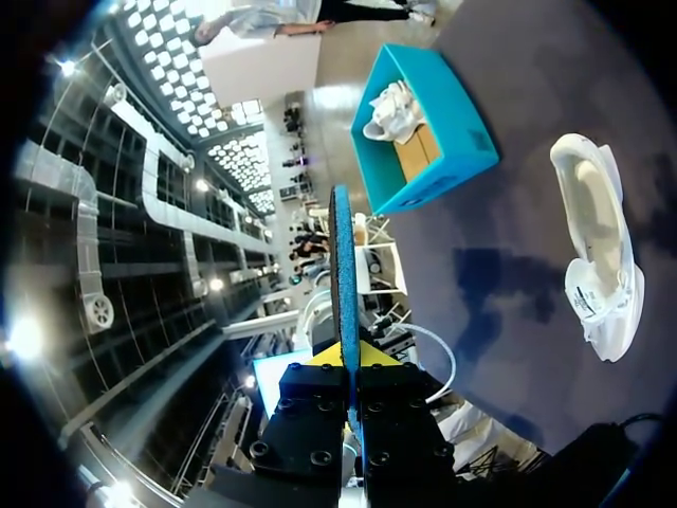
farther one between pixel <224, 420> and pixel <266, 198>: pixel <266, 198>
sensor-to-pixel <459, 158> distance: 0.3 m
pixel <452, 388> depth estimate: 0.7 m
point-to-point distance pixel <260, 229>–pixel <345, 139>: 5.4 m
